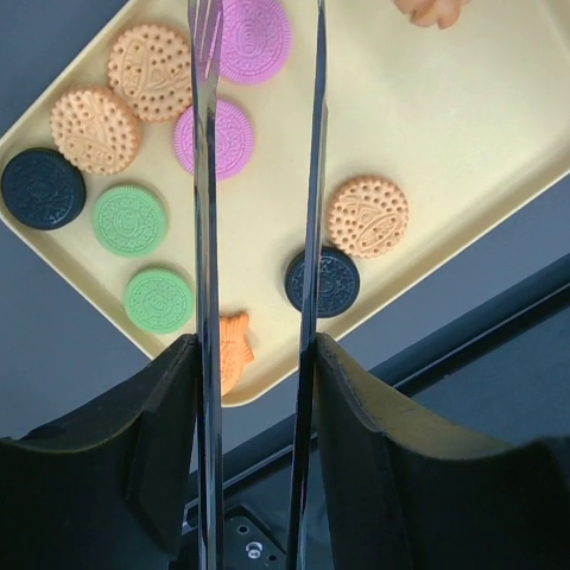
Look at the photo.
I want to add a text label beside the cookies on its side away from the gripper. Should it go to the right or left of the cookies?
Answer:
left
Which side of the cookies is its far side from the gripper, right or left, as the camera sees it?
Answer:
left
